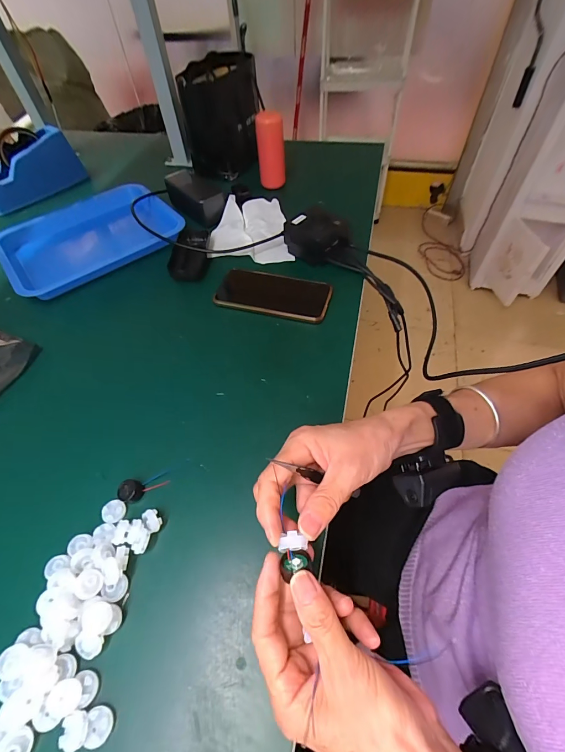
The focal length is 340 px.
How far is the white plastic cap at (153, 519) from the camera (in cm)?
31.8
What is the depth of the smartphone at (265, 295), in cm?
49.0
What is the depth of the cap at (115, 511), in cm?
32.7
